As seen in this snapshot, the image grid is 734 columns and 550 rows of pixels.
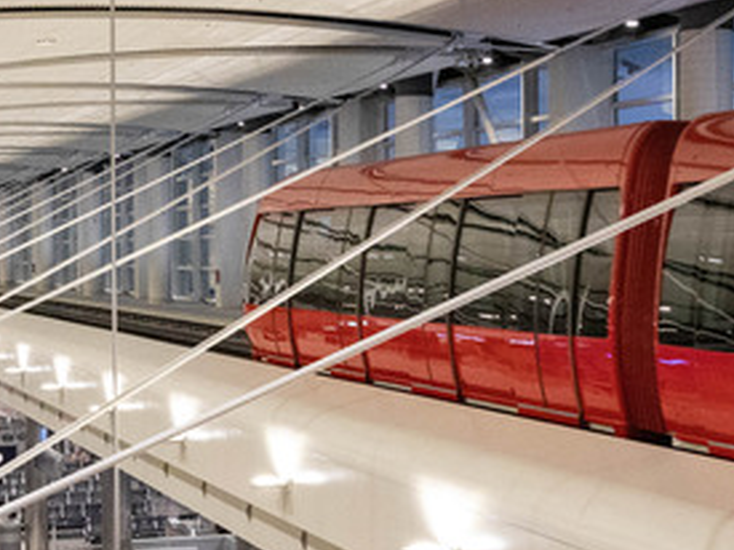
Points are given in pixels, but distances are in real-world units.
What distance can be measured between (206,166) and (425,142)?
56.2 ft

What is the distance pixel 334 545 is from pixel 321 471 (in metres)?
0.64

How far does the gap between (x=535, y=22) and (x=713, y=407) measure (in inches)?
428

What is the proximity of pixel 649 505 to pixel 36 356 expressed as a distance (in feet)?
65.7

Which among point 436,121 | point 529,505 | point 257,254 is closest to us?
point 529,505

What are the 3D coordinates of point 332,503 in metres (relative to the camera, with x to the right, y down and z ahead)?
(-0.28, 1.88, 13.94)

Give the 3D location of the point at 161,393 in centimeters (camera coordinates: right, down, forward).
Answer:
(-240, 140, 2004)

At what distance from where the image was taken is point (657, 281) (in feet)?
39.4

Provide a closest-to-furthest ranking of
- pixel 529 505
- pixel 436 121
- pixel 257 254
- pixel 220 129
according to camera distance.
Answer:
1. pixel 529 505
2. pixel 257 254
3. pixel 436 121
4. pixel 220 129

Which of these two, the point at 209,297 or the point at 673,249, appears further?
the point at 209,297

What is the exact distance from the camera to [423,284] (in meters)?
16.5

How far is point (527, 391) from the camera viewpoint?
47.0 feet

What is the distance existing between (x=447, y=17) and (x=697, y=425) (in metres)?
10.5

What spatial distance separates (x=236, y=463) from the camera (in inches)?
662

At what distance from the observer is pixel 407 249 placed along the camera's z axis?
1701cm

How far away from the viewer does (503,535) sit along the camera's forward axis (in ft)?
35.0

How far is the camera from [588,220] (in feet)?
43.0

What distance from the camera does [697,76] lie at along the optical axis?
20.5 m

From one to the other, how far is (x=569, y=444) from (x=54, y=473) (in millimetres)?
32695

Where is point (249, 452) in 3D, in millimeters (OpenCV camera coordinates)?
(-1120, 1704, 16325)

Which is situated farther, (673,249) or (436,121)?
(436,121)

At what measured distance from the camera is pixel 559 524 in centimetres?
1012
